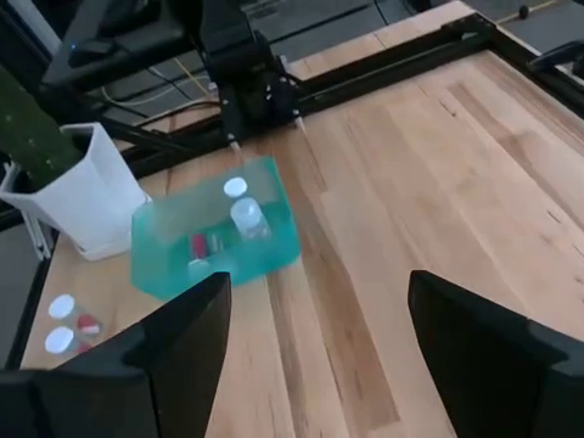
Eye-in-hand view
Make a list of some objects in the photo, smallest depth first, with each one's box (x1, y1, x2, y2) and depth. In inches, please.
small bottle with white cap: [45, 326, 91, 355], 15.4 in
small bottle with white cap: [49, 294, 102, 336], 16.4 in
small bottle with white cap: [224, 176, 270, 240], 16.7 in
teal plastic container: [130, 157, 301, 301], 19.9 in

